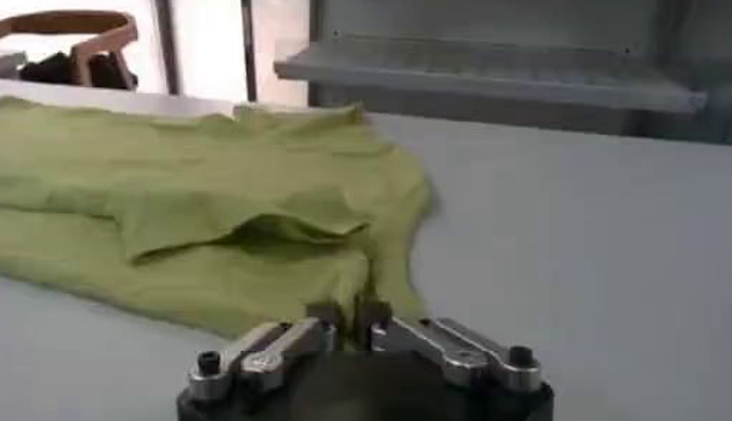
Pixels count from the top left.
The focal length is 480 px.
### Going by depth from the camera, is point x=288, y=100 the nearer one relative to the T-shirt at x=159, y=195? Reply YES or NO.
NO

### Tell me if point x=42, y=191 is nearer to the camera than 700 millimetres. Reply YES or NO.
YES

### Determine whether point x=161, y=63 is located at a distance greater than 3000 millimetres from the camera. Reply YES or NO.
NO

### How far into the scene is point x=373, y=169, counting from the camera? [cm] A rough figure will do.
41 centimetres

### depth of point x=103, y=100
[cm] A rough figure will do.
58 centimetres

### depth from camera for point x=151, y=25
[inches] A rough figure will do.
70 inches

